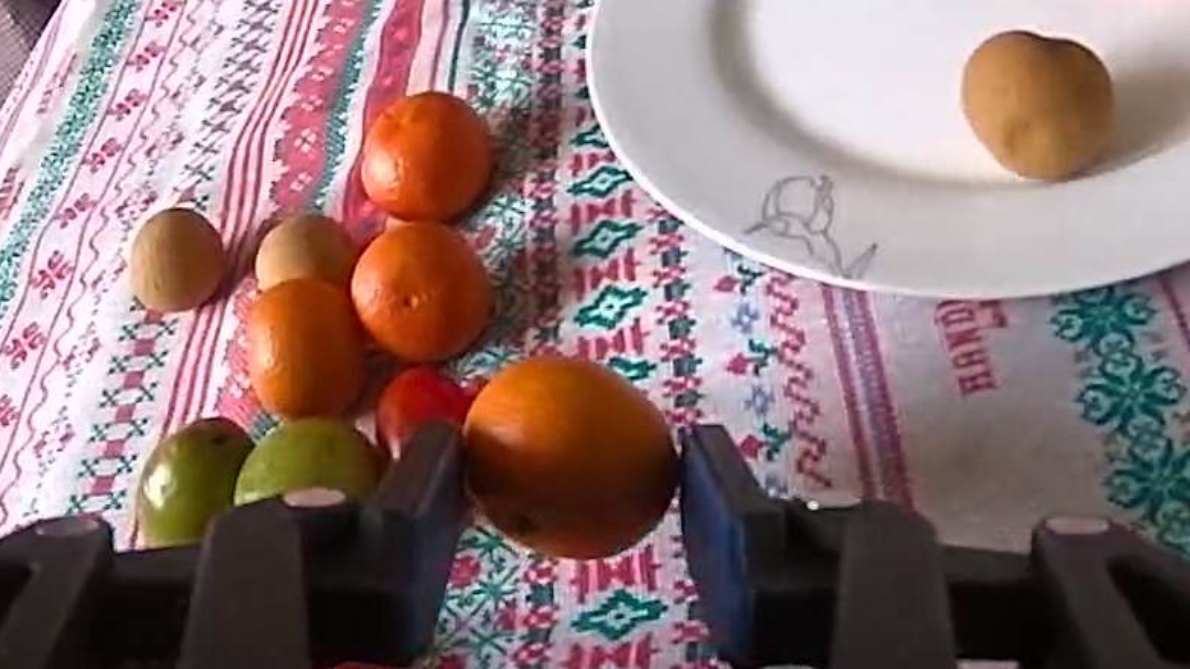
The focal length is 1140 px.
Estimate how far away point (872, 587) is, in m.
0.081
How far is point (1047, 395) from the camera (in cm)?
17.8
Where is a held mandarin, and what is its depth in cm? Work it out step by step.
Pixel: (572, 454)
Edge pixels: (523, 548), (611, 372)
Apparent size = sqrt((611 - 523)^2 + (548 - 372)^2) = 197 px
Actual size: about 2.5 cm
Distance from the camera = focal length * actual size / apparent size = 1140 * 2.5 / 197 = 14.5 cm
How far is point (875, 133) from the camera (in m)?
0.235
